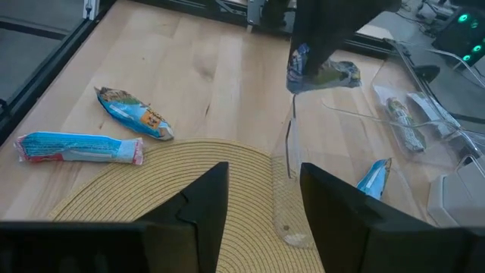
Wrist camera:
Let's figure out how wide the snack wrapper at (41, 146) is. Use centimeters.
3.1 centimeters

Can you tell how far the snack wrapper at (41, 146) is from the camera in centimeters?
27.0 centimeters

